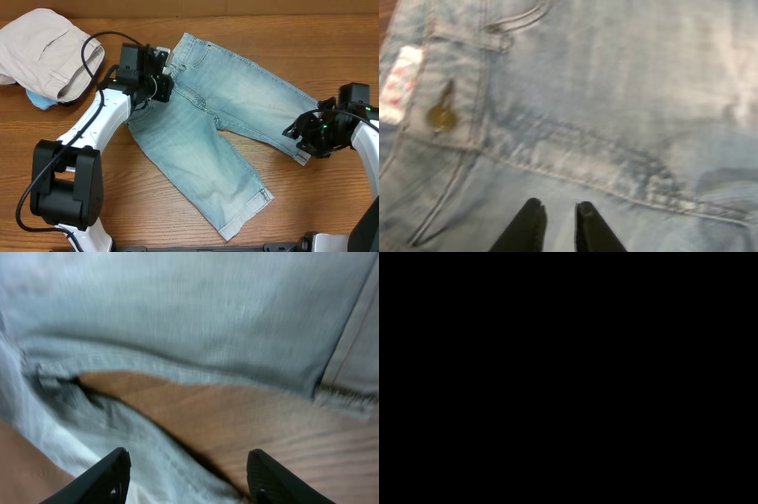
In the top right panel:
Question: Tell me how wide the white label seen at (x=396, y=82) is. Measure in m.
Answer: 0.017 m

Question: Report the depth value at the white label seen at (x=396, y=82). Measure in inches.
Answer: 7.4 in

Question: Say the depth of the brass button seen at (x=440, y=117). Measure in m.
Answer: 0.190 m

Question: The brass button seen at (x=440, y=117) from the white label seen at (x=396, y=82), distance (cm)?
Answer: 3.6 cm

